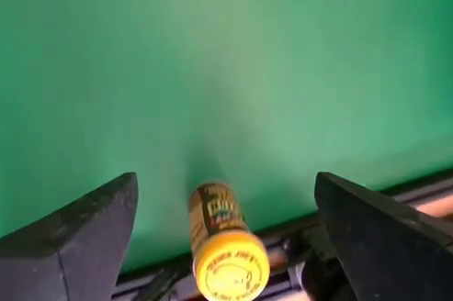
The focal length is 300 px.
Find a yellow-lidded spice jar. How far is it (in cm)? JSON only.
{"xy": [232, 261], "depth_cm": 19.2}
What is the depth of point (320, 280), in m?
0.258
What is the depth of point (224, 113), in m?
0.287
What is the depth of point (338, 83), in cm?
28.6
